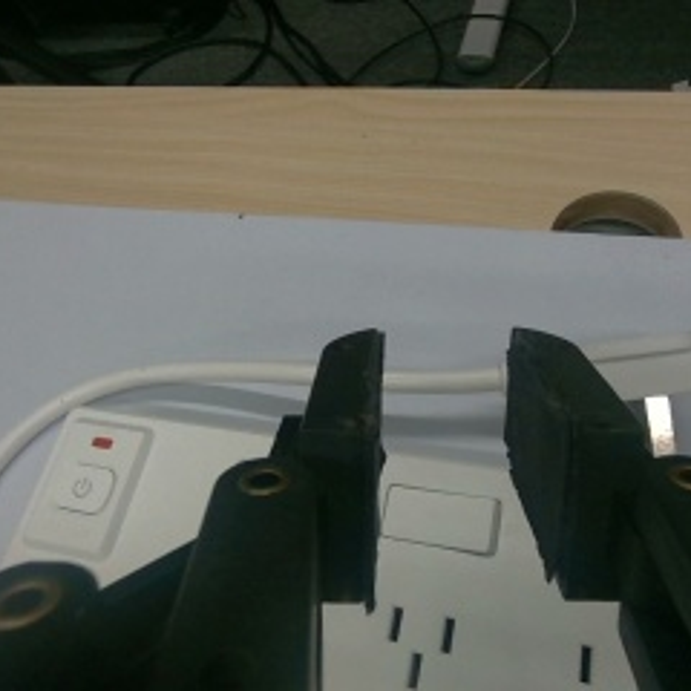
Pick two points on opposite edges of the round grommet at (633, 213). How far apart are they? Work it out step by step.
Actual size ~ 4.2 cm
Edges: (563, 210), (673, 216)
Size in the image = sqrt((673 - 563)**2 + (216 - 210)**2) = 110 px
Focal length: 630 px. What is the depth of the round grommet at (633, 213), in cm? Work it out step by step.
Depth = focal length * actual size / size in the image = 630 * 4.2 / 110 = 24.1 cm
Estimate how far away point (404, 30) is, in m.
1.233
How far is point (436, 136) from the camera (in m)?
0.286
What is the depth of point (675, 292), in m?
0.203
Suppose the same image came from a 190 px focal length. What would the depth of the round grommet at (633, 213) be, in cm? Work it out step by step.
Depth = focal length * actual size / size in the image = 190 * 4.2 / 110 = 7.3 cm
